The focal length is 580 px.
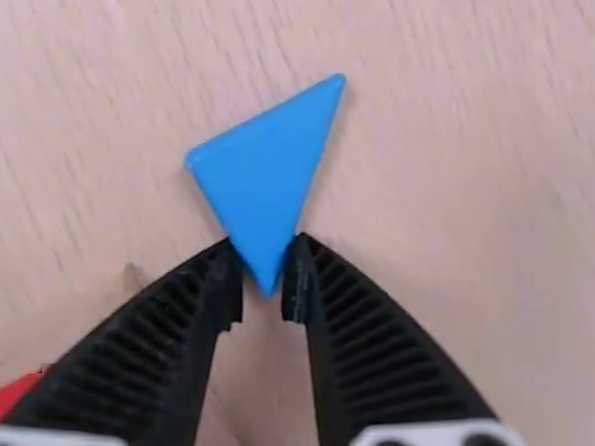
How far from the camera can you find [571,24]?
120 millimetres

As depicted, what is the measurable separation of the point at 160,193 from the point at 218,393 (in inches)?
1.87

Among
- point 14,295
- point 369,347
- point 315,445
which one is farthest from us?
point 315,445

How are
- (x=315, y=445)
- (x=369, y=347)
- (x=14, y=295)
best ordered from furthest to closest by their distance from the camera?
(x=315, y=445)
(x=14, y=295)
(x=369, y=347)

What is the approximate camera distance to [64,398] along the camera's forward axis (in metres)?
0.087

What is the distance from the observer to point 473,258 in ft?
0.429

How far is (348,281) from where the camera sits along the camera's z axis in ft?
0.363

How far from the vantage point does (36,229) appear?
11.5 centimetres

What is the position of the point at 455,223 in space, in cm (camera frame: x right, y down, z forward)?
(3.5, 0.0, 12.8)

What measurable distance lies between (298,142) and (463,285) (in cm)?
5.1

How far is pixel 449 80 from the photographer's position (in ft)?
0.390

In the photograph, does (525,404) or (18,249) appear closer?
(18,249)

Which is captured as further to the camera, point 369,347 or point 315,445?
point 315,445

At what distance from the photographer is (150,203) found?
0.385 ft

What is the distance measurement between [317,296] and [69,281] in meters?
0.052

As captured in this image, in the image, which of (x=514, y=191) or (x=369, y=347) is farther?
(x=514, y=191)

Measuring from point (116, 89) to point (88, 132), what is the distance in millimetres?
10

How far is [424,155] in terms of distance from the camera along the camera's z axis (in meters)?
0.122

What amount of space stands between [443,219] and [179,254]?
5.7 centimetres

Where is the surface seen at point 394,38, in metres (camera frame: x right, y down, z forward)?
(0.020, -0.037, 0.115)

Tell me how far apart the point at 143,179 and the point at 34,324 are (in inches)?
1.50

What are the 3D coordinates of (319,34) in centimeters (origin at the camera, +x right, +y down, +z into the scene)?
(0.4, -3.7, 11.3)

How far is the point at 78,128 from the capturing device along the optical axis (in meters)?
0.111
